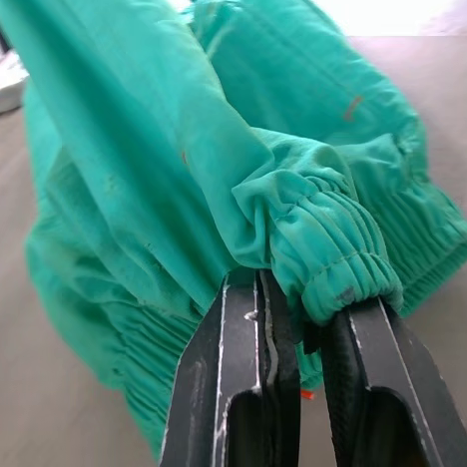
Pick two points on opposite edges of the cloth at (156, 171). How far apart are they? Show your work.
Physical size: about 15.3 cm
Endpoints: (26, 245), (361, 57)
Apparent size = sqrt((361 - 26)^2 + (245 - 57)^2) = 384 px
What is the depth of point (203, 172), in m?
0.092
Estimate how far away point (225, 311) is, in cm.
7.0
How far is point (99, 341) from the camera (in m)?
0.136
